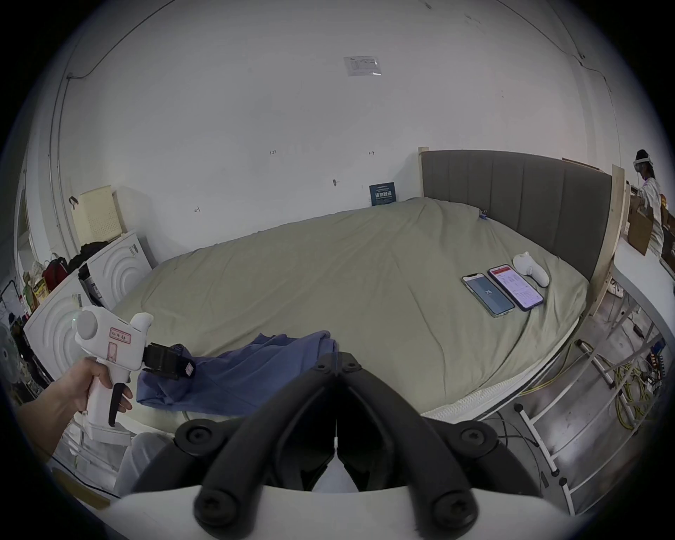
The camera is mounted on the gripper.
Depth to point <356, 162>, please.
about 114.7 cm

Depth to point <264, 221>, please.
about 124.6 cm

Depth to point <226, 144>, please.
about 97.6 cm

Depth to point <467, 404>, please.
about 21.3 cm

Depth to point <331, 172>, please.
about 115.8 cm

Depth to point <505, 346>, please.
about 25.6 cm

